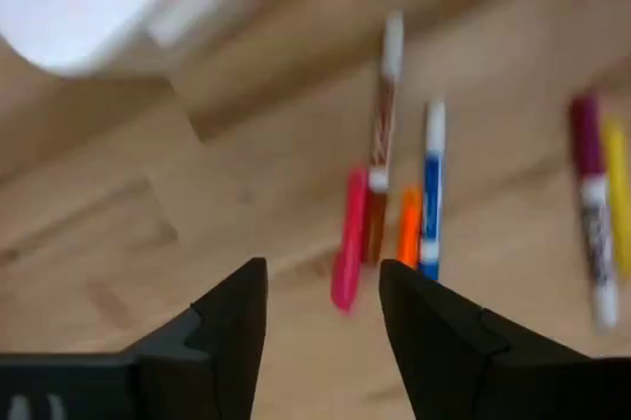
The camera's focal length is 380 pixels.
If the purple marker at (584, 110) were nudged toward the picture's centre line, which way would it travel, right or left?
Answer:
Left
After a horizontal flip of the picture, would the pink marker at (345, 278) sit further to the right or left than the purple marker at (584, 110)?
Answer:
Right
